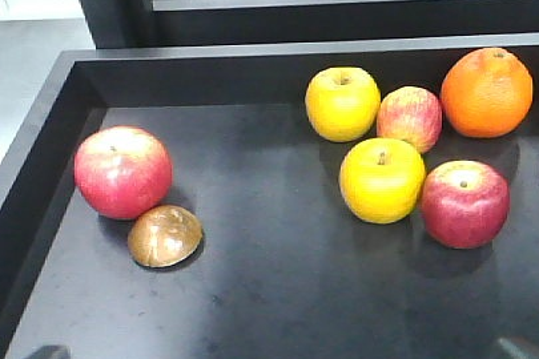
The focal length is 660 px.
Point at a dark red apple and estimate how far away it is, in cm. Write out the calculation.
Location: (121, 164)
Endpoints: (83, 196), (162, 145)
Span in the image = sqrt((162 - 83)**2 + (196 - 145)**2) = 94 px
Actual span ~ 9.0 cm
Depth = focal length * actual span / span in the image = 660 * 9.0 / 94 = 63.2 cm
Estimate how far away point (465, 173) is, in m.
0.590
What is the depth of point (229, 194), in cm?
68.9
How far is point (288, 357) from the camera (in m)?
0.547
